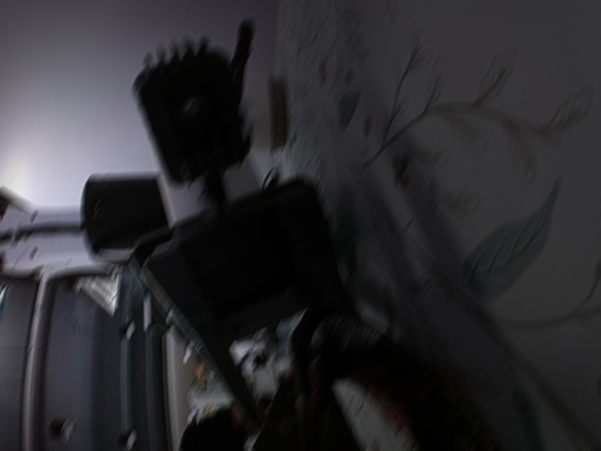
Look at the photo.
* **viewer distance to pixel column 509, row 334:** 2.2 inches
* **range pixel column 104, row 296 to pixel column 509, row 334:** 181.4 inches
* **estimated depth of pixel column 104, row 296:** 144.4 inches
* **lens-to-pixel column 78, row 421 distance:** 88.2 inches
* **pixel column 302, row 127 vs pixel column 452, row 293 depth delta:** 7.2 inches
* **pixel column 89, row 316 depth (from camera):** 123.1 inches
